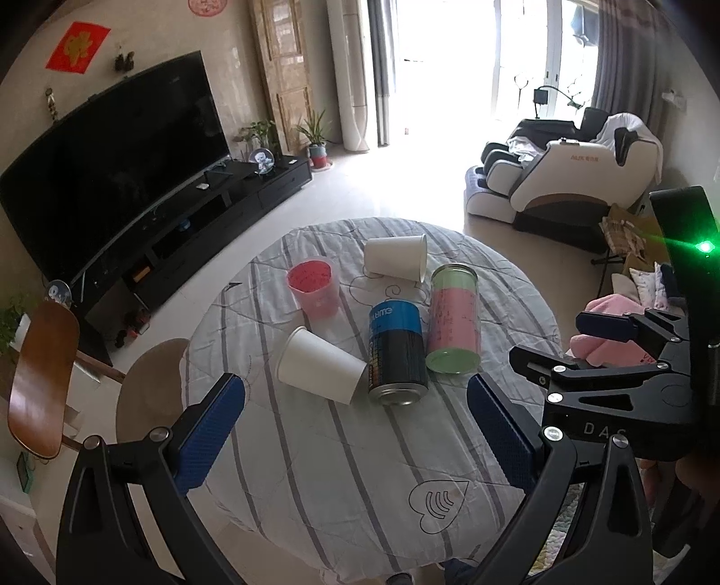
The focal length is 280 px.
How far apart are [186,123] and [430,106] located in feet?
8.26

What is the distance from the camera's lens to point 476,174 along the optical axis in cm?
169.1

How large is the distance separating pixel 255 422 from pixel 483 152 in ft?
6.70

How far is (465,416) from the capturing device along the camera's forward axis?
0.28m

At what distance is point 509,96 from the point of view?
1746 mm

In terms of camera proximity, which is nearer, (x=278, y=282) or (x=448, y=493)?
(x=448, y=493)

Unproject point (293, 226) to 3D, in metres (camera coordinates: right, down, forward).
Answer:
(-0.388, -0.450, 1.710)

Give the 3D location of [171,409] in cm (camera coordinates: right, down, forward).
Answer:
(-47.8, 29.6, 57.0)

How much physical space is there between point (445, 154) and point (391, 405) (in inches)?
106.72

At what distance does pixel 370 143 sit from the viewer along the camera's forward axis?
8.048ft

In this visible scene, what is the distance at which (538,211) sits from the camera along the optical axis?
1.36m

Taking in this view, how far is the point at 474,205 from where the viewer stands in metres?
1.61

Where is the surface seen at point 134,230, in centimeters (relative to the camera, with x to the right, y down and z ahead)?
(-130.3, -39.3, 123.1)

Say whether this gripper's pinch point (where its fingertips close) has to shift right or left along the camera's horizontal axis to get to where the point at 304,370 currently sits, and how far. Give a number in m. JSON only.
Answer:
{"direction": "left", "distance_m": 0.052}

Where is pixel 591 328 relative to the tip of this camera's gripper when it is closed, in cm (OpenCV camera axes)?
(18.6, -0.9, 2.6)

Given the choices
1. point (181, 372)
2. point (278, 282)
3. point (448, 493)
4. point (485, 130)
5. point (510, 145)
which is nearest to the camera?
point (448, 493)

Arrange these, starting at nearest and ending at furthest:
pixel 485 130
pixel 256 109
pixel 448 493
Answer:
pixel 448 493 → pixel 256 109 → pixel 485 130

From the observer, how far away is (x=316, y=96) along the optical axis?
6.816 feet

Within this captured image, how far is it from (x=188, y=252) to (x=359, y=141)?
190.1 cm

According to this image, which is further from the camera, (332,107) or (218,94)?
(332,107)

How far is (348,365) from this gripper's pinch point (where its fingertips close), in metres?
0.16

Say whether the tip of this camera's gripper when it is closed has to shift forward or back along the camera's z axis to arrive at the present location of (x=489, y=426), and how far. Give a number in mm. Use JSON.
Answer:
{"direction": "back", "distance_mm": 46}

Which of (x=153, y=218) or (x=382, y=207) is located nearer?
(x=153, y=218)

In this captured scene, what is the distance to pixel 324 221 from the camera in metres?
1.72

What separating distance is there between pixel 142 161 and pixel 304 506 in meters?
1.73

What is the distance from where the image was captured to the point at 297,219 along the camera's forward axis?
1757 mm

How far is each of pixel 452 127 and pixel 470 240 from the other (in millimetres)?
2936
